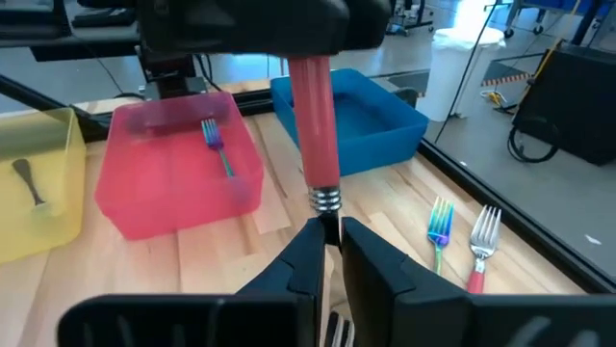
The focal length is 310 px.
Pointing the TCP at the red-handled fork at (315,115) means moving it in the image up.
The image puts the red-handled fork at (315,115) at a depth of 10 centimeters.
